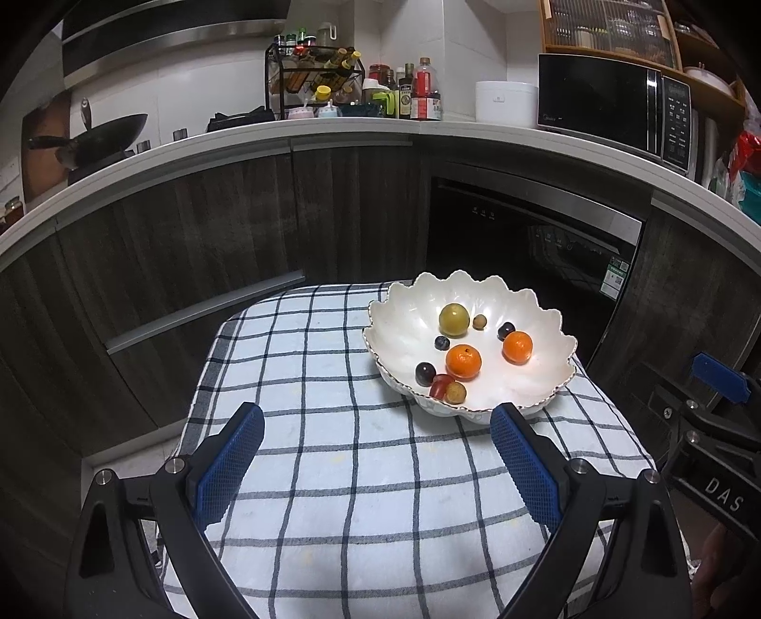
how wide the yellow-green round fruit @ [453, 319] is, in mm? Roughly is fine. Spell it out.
forty-nine millimetres

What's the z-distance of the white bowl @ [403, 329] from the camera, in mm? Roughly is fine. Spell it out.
four hundred forty-one millimetres

